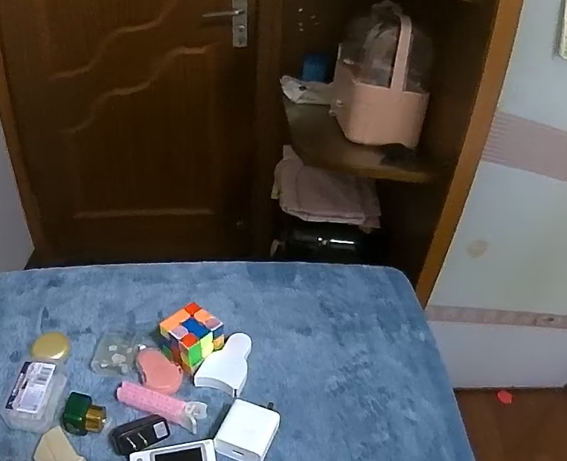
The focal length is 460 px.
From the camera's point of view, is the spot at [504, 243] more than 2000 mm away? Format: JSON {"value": false}
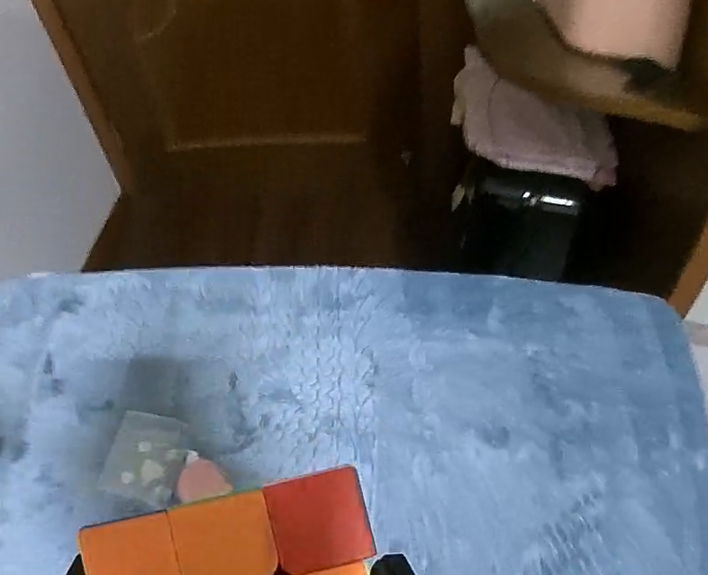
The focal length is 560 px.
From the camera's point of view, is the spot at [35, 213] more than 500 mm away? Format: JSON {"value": true}
